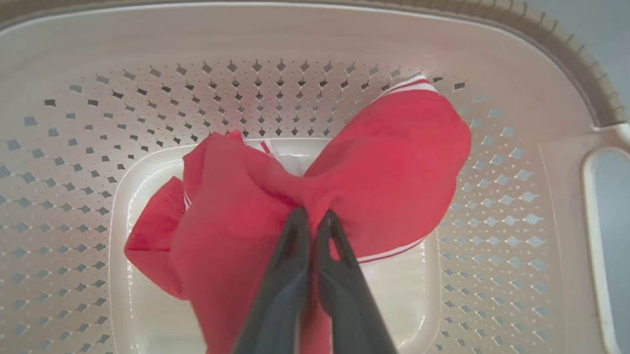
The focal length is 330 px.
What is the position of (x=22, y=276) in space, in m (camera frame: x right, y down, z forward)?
(-0.137, 0.047, 0.150)

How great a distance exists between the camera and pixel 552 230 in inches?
5.63

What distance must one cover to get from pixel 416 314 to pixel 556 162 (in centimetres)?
12.6

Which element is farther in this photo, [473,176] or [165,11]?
[473,176]

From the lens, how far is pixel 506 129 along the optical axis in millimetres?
149

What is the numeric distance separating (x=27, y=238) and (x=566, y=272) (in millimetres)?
242

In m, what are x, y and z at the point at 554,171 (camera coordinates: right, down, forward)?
(0.100, -0.002, 0.138)

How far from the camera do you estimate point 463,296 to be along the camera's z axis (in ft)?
0.644

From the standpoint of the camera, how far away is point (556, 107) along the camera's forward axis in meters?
0.127

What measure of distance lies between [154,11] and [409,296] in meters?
0.207

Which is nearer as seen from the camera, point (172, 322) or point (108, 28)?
point (108, 28)

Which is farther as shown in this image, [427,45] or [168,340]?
[168,340]

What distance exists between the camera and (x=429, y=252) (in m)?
0.218

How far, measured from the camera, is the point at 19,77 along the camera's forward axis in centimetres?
11.5

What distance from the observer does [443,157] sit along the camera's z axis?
0.127m

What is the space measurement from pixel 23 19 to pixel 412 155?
13.6 centimetres

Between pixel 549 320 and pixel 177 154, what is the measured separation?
214mm

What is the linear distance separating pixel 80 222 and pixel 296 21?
165 mm

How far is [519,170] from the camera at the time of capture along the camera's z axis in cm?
15.3

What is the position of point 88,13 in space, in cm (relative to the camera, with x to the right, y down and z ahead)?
(-7.4, -5.3, 10.1)

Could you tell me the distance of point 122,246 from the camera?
203 mm

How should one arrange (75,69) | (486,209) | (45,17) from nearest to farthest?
(45,17), (75,69), (486,209)

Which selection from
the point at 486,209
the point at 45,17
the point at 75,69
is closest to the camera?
the point at 45,17
